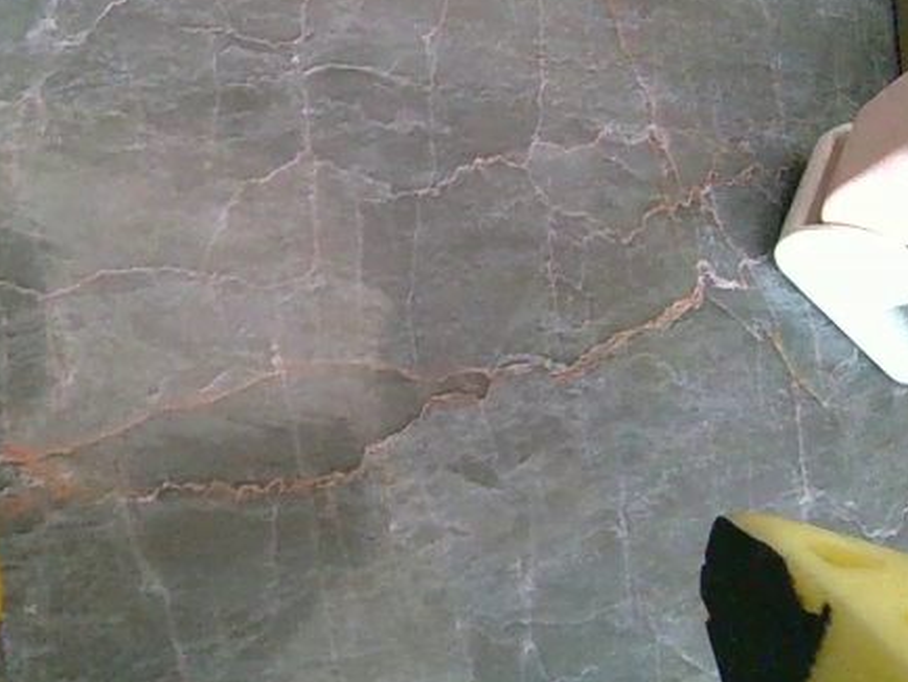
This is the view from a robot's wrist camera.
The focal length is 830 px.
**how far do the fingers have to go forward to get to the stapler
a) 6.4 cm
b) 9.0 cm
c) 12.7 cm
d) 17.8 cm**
a) 6.4 cm

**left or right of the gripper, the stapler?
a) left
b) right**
b) right

